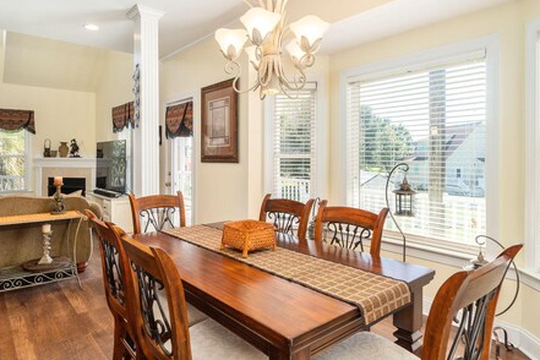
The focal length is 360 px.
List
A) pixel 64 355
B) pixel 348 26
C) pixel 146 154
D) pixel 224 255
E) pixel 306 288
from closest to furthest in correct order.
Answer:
pixel 306 288 → pixel 224 255 → pixel 64 355 → pixel 348 26 → pixel 146 154

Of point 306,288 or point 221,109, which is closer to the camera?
point 306,288

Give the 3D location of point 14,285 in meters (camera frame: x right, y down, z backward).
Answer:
(-2.38, 0.98, -3.20)

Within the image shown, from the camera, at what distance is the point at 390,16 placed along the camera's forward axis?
263 centimetres

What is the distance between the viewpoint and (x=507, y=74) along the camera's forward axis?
255 centimetres

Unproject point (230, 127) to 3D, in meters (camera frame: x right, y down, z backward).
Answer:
(-0.43, -0.56, -3.76)

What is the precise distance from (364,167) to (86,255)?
3.05m

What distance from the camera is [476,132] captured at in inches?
108

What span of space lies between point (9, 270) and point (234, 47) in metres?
3.32

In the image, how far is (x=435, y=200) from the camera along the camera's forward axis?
3031mm

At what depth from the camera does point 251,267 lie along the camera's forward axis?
5.51 feet

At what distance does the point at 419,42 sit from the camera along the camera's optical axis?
9.77ft

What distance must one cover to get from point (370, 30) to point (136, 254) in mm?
2567

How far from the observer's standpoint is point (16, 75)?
254 inches

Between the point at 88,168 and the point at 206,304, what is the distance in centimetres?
671

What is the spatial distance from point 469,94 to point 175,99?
3.39 m

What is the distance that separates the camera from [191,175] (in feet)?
15.1

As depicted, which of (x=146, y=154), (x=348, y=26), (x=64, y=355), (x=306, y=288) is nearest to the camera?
(x=306, y=288)

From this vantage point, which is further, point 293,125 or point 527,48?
point 293,125

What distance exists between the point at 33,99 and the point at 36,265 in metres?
4.94

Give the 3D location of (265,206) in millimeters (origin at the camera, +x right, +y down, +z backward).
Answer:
(-45, 181, -2565)

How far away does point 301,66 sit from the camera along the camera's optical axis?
73.1 inches

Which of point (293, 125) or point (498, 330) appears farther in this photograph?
point (293, 125)
